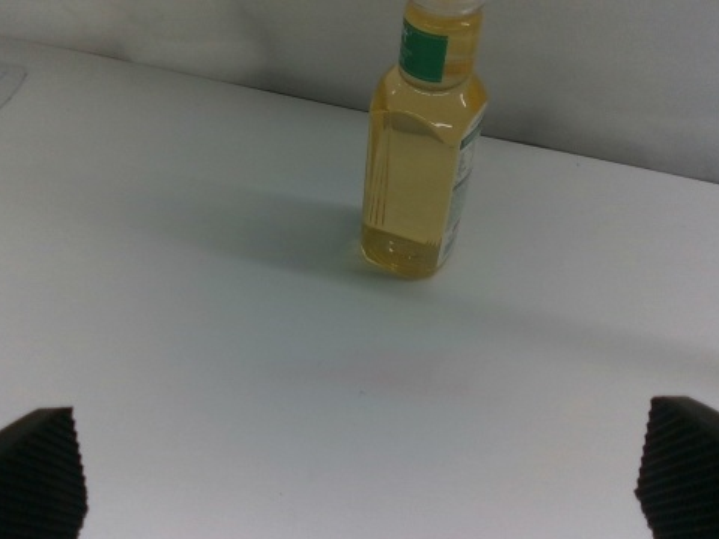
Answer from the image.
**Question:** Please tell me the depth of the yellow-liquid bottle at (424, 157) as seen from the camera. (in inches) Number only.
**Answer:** 15.3

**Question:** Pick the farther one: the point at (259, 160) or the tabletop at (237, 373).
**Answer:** point at (259, 160)

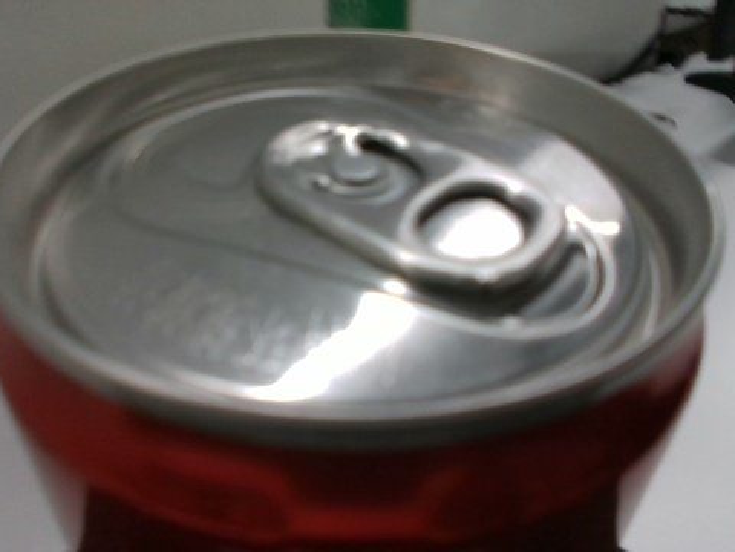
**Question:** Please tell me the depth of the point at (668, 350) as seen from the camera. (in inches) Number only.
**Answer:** 10.4

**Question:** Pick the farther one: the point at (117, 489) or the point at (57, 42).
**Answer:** point at (57, 42)

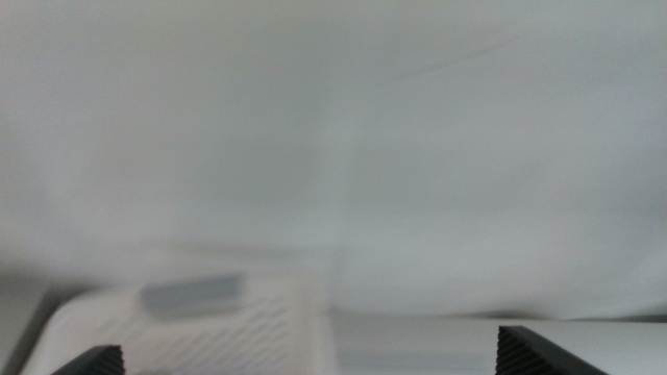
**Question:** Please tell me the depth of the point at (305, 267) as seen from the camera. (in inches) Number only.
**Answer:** 15.2

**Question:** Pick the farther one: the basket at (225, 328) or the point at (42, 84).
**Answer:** basket at (225, 328)

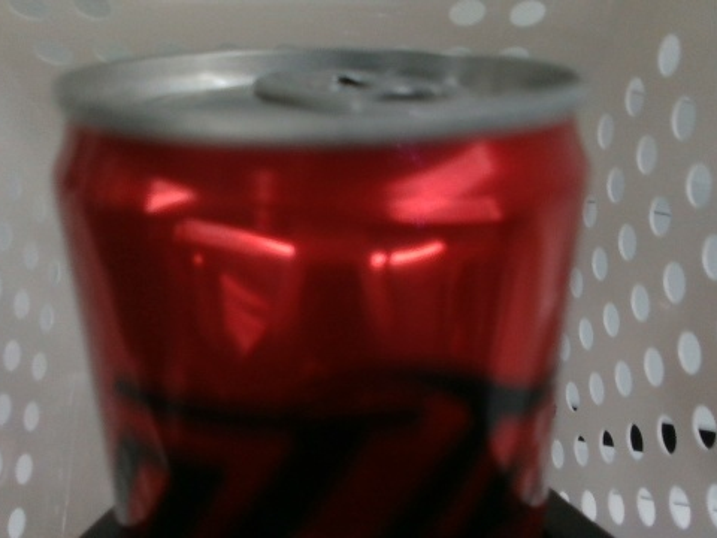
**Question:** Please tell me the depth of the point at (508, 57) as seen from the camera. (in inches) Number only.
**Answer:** 7.9

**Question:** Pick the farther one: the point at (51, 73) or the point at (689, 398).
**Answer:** point at (51, 73)

